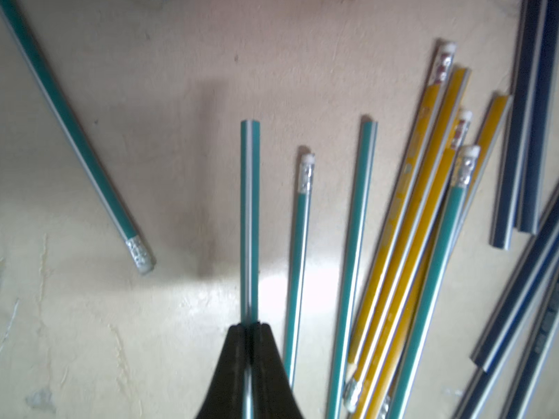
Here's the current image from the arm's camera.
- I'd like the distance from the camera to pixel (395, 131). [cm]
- Pixel (395, 131) sits about 12.8 cm away.
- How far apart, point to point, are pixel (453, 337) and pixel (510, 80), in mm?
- Somewhere around 137 mm.
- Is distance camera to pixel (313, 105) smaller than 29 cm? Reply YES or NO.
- YES
